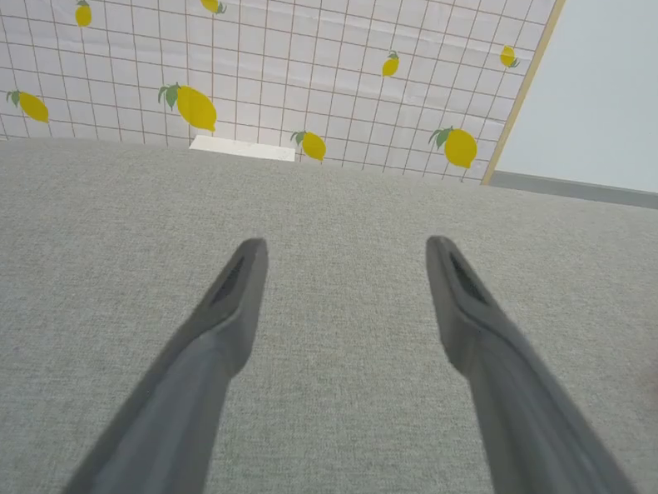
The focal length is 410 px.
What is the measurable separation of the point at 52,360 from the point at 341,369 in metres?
0.14

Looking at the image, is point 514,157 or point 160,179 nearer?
point 160,179

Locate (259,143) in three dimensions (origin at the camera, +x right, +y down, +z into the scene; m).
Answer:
(-0.148, -0.217, 0.852)

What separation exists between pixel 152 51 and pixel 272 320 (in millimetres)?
707

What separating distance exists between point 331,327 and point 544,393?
0.17 meters

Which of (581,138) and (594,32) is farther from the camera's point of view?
(581,138)

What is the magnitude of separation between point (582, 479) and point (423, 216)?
0.964 ft

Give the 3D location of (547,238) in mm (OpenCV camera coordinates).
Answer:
(187, -7, 353)

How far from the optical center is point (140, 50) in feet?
2.41

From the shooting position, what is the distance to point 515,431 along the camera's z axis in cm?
6.4

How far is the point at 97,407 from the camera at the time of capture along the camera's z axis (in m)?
0.18

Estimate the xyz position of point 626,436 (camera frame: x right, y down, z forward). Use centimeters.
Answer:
(15.4, 9.9, 21.5)

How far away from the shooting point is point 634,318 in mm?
289

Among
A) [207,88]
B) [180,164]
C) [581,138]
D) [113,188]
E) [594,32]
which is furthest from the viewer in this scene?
[581,138]

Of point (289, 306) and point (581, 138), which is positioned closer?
point (289, 306)

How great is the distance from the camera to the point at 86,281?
9.28 inches

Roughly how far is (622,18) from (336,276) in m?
1.03

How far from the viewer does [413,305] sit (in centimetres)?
26.0

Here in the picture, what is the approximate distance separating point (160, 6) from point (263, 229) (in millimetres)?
617

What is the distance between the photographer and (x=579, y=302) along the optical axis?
0.954 feet

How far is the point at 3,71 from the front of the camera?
0.74 m

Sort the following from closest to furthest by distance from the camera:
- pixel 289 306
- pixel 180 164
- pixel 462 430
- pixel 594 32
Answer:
pixel 462 430 < pixel 289 306 < pixel 180 164 < pixel 594 32

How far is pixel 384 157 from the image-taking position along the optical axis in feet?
2.89
